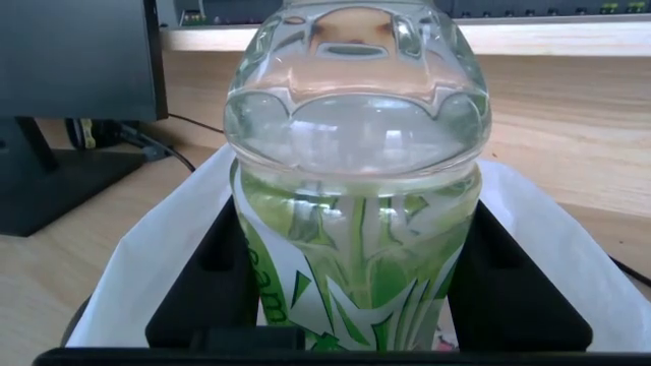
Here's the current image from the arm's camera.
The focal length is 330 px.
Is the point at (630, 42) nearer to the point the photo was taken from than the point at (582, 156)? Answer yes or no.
yes

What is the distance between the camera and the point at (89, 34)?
approximately 30.5cm

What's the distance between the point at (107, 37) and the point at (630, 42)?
approximately 40.5cm

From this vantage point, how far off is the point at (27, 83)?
approximately 34.1cm

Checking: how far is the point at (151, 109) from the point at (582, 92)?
approximately 39.2cm

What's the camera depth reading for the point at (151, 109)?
approximately 31.2cm

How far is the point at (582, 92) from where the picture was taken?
approximately 29.3cm

